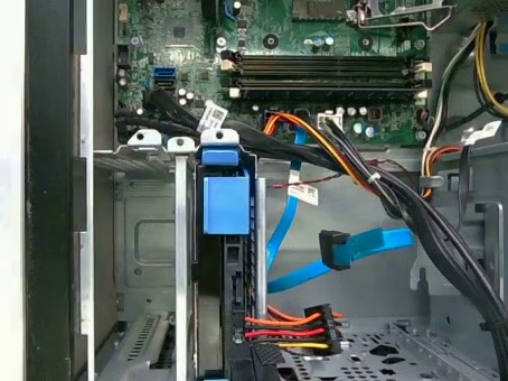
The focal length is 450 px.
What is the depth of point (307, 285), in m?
0.366
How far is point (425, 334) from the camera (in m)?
0.351
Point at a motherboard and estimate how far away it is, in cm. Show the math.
Location: (240, 9)
Edge pixels: (117, 29), (427, 33)
Apparent span = √((427 - 117)² + (33 - 29)²) = 310 px
True span ≈ 24.5 cm
Distance = focal length × true span / apparent span = 450 × 24.5 / 310 = 35.6 cm
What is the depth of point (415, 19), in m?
0.341
